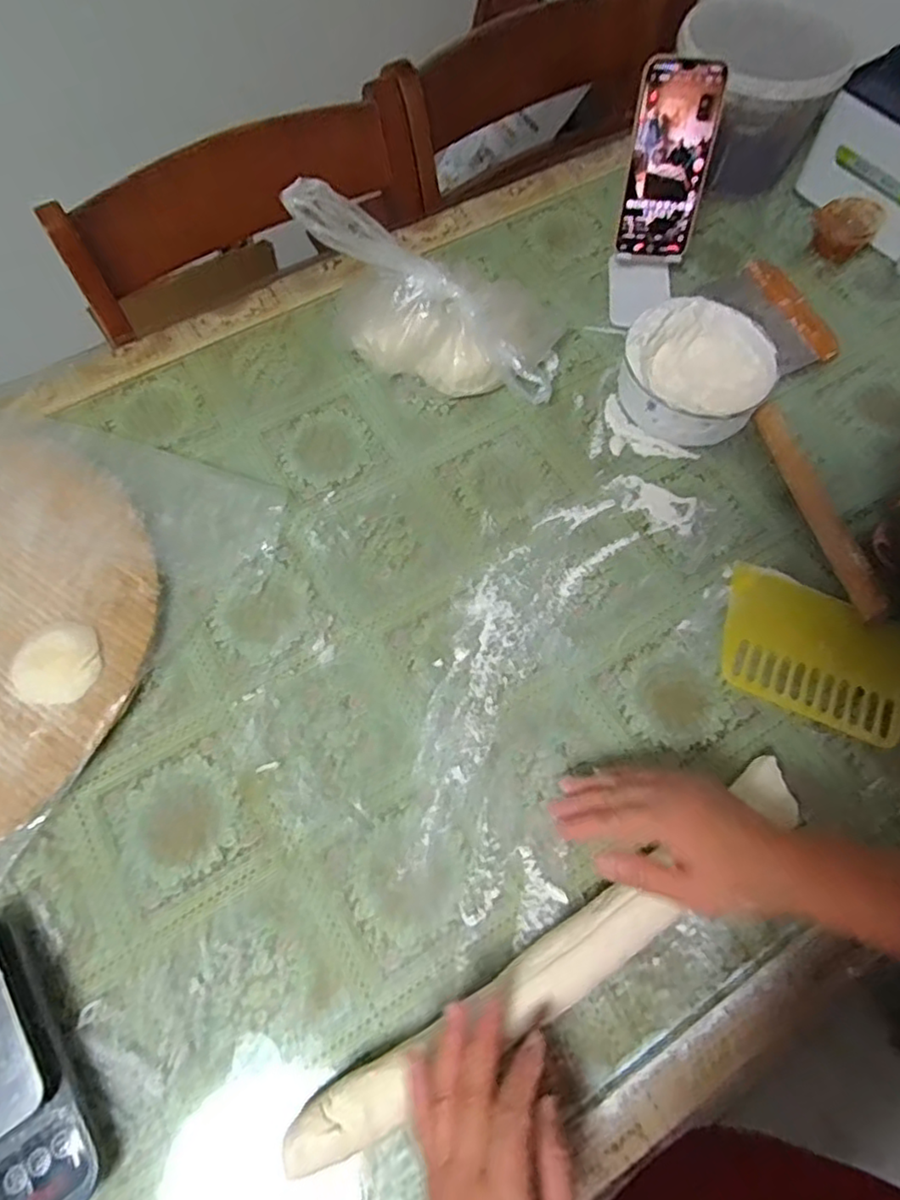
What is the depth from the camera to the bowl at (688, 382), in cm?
61.7
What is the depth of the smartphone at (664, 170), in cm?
62.3
